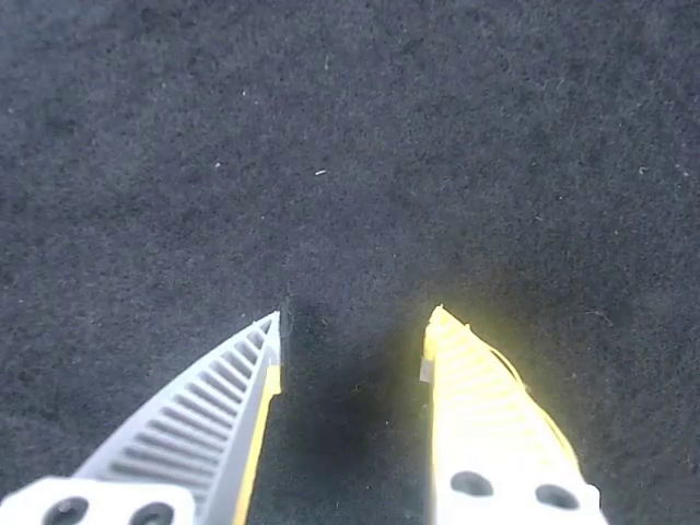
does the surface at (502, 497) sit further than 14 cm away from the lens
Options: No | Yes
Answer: No
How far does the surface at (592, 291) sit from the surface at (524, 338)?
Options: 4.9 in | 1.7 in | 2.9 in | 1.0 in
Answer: 1.0 in
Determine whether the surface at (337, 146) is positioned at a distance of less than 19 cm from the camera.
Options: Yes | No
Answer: Yes
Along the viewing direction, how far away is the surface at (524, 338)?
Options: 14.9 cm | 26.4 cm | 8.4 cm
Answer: 14.9 cm
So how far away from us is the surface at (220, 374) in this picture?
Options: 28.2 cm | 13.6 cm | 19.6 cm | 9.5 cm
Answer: 9.5 cm
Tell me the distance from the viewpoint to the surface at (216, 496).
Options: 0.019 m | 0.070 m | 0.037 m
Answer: 0.070 m
